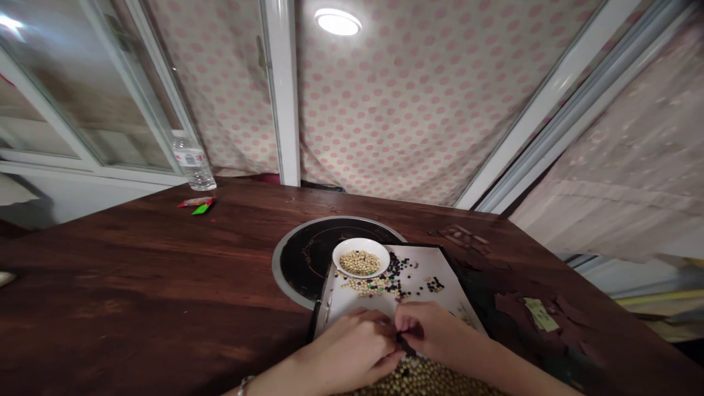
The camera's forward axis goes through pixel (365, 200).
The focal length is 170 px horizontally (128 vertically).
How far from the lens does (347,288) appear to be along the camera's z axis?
308 millimetres

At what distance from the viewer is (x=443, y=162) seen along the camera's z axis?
2.208ft

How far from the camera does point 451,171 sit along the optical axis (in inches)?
27.78

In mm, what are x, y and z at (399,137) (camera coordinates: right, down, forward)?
(119, -294, 609)

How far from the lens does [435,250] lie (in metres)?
0.432

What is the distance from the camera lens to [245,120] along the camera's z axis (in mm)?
594

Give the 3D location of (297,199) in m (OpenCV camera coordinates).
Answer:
(-0.230, -0.004, 0.595)

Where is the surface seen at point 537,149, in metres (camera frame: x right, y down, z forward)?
(0.575, -0.222, 0.577)

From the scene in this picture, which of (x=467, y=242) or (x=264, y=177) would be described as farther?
(x=264, y=177)

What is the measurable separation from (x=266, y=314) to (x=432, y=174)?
710 millimetres

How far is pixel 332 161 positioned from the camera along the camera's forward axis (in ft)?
2.193

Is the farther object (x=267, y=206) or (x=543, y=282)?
(x=267, y=206)

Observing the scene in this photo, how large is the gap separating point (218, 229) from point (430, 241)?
0.523 metres

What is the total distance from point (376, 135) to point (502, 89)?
0.402m

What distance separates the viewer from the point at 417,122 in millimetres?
580

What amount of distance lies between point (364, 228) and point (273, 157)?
1.629ft

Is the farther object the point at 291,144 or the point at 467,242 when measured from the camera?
the point at 291,144

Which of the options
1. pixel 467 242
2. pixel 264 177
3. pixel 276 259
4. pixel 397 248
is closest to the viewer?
pixel 276 259

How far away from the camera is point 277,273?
0.321 metres

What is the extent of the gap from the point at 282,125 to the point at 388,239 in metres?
0.554

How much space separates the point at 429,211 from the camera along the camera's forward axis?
663 millimetres

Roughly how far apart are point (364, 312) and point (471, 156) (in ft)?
2.370

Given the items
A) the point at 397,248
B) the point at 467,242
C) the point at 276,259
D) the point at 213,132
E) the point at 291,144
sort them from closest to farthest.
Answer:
1. the point at 276,259
2. the point at 397,248
3. the point at 467,242
4. the point at 291,144
5. the point at 213,132
